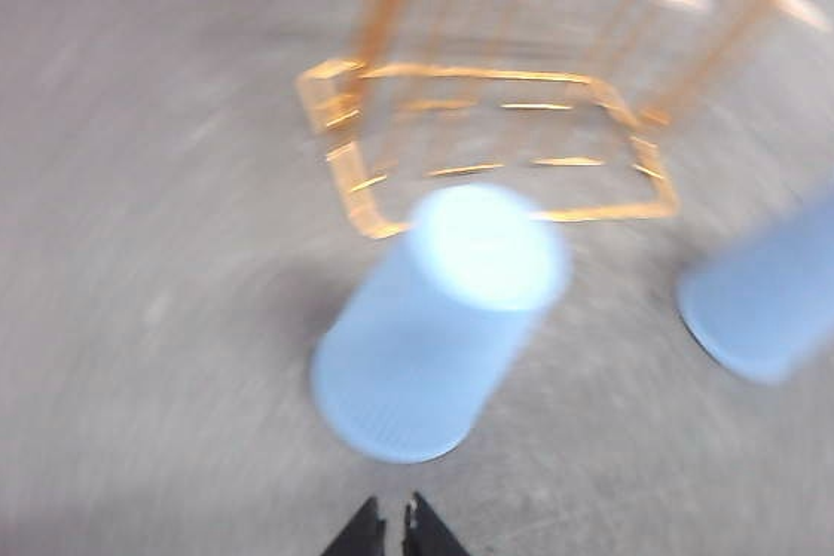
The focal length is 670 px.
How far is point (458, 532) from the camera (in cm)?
30.4
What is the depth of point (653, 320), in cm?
40.6
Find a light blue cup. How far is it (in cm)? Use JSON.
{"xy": [425, 338], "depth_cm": 25.1}
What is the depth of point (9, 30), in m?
0.369
